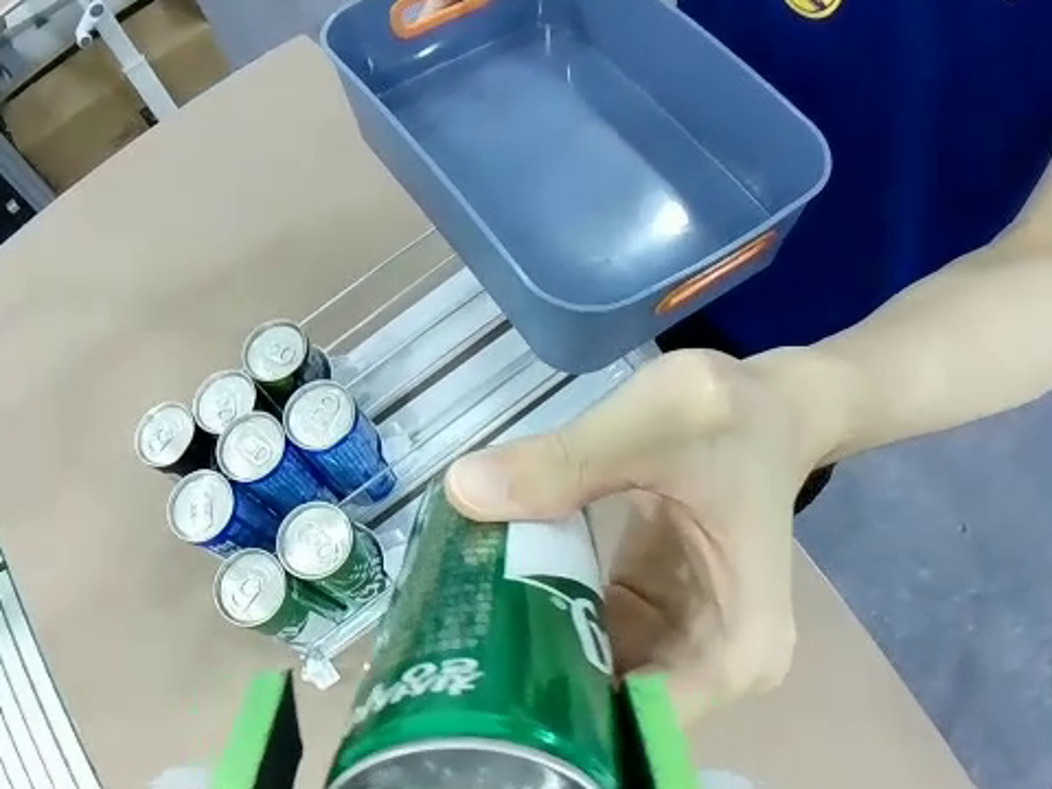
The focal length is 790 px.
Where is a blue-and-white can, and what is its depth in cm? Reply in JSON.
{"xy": [327, 426], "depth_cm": 53.2}
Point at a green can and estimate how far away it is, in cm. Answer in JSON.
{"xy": [327, 551], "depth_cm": 50.2}
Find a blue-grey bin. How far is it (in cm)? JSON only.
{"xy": [590, 150], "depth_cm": 48.0}
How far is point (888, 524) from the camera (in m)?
1.434
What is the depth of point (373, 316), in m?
0.716
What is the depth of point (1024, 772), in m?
1.227
